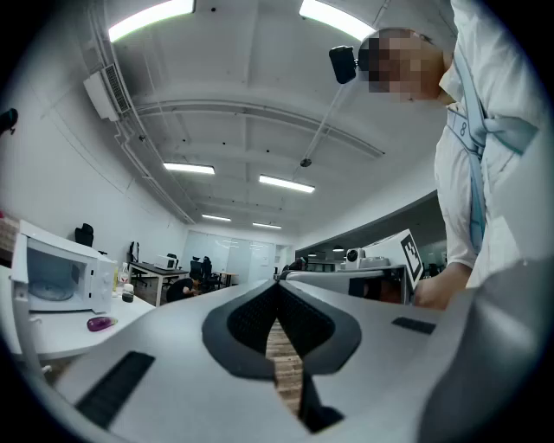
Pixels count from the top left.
Estimate the camera's range to the surface at (204, 223). Roughly is fine.
Answer:
Looks like 18 feet.
The surface at (271, 176) vs the surface at (253, 168), which is nearer the lens?
Answer:
It looks like the surface at (271, 176) is nearer.
Tell me the distance from the viewpoint to the surface at (247, 152). Roughly is fine.
Answer:
9 feet from the camera.
Estimate the distance from the camera to the surface at (292, 228). Roughly is fine.
Answer:
The camera is 20 feet from the surface at (292, 228).
